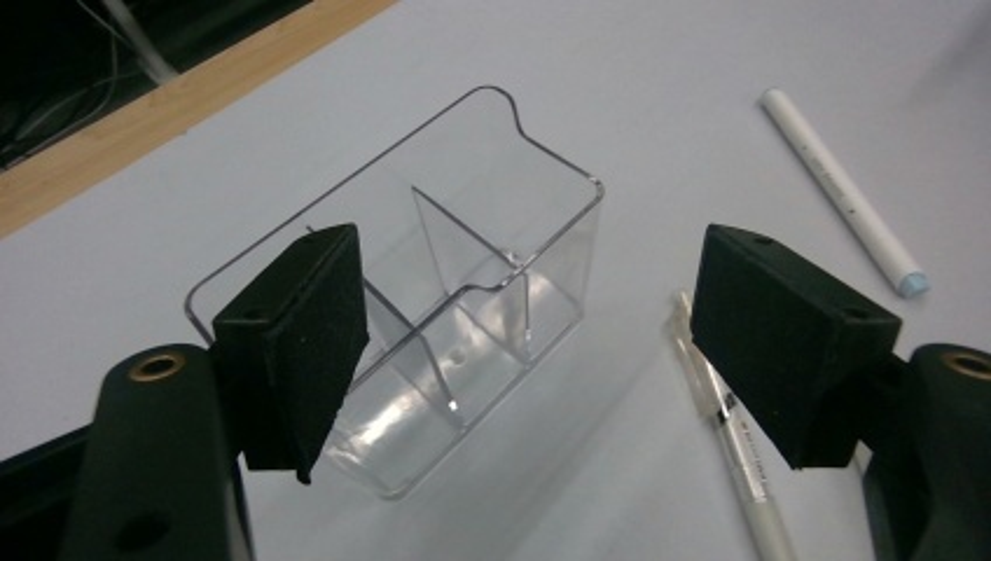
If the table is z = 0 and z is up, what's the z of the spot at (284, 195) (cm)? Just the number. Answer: 0.0
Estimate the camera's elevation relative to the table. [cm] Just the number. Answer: 21.8
